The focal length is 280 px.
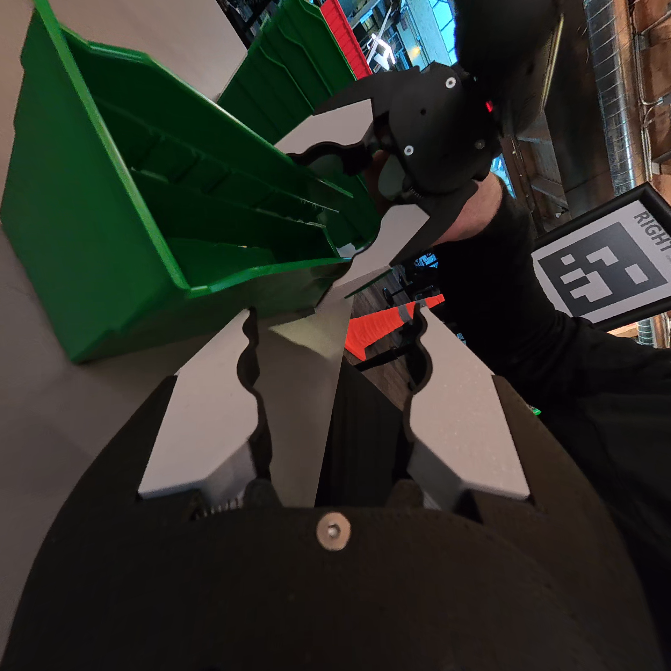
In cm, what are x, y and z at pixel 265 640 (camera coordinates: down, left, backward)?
(4.1, 1.0, -3.8)

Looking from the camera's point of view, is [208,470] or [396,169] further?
[396,169]

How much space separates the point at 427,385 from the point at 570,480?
3.7 cm

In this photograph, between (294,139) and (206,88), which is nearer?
(294,139)

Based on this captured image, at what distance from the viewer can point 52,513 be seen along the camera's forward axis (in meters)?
0.113

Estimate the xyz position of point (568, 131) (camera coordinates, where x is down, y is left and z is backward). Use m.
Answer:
(-2.394, -2.734, -3.305)

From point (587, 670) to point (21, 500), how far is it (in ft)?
0.557

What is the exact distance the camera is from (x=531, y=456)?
0.065 m

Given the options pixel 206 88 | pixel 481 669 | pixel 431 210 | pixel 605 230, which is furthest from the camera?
pixel 605 230

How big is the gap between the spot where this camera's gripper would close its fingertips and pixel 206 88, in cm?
40.1

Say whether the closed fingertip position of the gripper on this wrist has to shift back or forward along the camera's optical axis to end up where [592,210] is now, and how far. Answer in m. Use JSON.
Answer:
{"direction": "forward", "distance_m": 0.454}

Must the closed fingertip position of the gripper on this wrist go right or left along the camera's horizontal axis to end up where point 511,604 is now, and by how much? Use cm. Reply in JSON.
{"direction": "right", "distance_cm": 2.6}

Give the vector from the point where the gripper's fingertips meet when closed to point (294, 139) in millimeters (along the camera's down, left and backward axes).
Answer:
(-121, 28, -44)

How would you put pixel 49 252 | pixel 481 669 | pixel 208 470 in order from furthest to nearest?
pixel 49 252
pixel 208 470
pixel 481 669

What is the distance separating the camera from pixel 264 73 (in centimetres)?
31.7

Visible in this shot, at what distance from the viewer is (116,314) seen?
10.6 centimetres

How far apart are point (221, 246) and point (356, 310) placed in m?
2.194

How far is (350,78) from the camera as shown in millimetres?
323

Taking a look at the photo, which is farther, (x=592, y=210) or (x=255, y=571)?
(x=592, y=210)

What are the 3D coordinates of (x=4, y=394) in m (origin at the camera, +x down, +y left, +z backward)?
(0.024, 0.135, -0.115)

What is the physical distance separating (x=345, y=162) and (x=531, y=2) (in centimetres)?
13.9

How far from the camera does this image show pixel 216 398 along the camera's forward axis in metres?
0.080

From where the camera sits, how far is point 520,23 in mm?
94

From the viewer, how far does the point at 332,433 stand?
0.309 metres

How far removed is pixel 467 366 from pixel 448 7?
6792mm

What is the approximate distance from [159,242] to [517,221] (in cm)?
27.8

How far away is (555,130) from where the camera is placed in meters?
3.345
